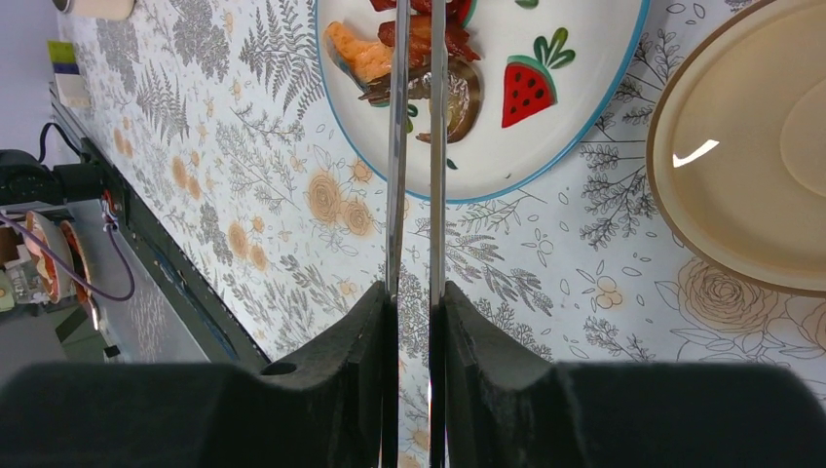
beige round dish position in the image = [755, 186]
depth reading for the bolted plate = Not visible
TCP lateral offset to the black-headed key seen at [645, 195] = Black-headed key not visible
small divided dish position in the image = Not in frame
